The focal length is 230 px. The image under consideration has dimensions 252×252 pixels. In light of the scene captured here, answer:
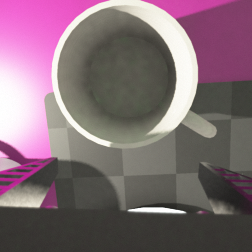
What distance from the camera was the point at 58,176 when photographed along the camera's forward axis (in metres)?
0.26

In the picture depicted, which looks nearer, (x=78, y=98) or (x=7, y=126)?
(x=78, y=98)

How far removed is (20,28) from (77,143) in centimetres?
12.6

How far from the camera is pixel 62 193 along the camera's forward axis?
259 mm

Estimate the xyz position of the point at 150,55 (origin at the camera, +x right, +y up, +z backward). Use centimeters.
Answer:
(2.3, 6.7, -22.2)

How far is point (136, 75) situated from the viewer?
0.23m

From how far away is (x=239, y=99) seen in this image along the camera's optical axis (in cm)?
23.1

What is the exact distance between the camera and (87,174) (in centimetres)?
25.3

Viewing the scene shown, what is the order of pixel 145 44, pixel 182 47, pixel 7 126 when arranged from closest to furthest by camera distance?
pixel 182 47
pixel 145 44
pixel 7 126

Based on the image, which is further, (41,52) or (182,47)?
(41,52)

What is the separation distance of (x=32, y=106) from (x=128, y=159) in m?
0.11

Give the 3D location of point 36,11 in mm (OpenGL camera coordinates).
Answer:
(-86, 110, -224)

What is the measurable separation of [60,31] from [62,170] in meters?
0.14

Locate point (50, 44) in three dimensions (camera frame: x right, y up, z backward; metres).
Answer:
(-0.074, 0.080, -0.230)

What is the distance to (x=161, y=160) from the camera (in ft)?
0.81

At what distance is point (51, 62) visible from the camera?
233mm

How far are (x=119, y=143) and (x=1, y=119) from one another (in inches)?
6.58

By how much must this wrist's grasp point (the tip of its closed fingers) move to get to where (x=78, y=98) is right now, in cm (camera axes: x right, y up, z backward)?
(-3.6, 4.2, -5.0)

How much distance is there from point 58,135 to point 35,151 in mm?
32

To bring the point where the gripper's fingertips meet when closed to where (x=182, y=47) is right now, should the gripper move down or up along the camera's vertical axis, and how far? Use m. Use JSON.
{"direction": "up", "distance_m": 0.068}

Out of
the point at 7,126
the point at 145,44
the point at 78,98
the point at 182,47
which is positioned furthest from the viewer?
the point at 7,126

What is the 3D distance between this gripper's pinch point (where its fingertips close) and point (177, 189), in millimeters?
147

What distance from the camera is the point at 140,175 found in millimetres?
251

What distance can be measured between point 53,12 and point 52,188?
183 millimetres

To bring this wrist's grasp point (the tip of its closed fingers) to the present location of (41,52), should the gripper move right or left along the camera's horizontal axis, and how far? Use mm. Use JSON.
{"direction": "left", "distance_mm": 85}

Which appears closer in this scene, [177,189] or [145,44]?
[145,44]

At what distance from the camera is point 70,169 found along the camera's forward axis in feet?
0.83
